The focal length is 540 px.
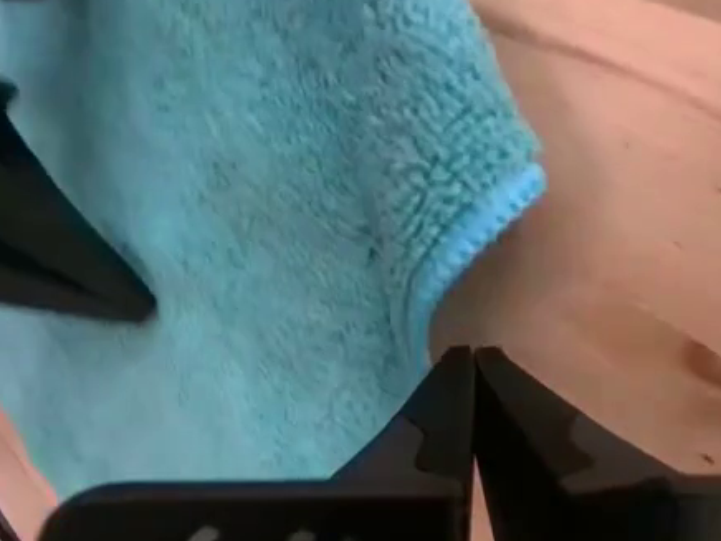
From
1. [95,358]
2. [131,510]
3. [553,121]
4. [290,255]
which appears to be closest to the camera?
[131,510]

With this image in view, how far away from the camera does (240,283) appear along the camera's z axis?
0.493 feet

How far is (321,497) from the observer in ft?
0.11

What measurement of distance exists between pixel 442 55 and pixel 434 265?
4.1 centimetres

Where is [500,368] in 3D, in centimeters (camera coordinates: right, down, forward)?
(2.4, 1.7, 9.0)

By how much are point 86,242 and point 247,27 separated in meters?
0.07

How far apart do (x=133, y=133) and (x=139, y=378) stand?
0.08 meters

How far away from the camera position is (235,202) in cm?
14.6

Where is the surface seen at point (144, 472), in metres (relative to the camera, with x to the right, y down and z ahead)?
(-0.073, 0.070, 0.193)

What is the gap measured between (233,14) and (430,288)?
0.283 ft

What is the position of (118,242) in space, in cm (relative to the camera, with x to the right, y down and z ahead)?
(-7.6, -0.9, 18.1)

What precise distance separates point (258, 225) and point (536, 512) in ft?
0.34

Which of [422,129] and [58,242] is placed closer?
[422,129]

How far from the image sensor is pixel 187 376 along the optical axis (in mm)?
170

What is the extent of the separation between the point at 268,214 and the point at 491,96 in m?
0.07

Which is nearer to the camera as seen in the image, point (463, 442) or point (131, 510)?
point (131, 510)

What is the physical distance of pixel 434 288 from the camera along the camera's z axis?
0.11 m

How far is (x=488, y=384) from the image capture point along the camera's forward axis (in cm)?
8.4

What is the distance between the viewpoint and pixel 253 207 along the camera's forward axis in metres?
0.14

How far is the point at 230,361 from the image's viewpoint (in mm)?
157

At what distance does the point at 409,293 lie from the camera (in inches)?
4.42

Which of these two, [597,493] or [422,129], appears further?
[422,129]

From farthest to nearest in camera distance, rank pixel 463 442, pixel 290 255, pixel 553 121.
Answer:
pixel 290 255 → pixel 553 121 → pixel 463 442
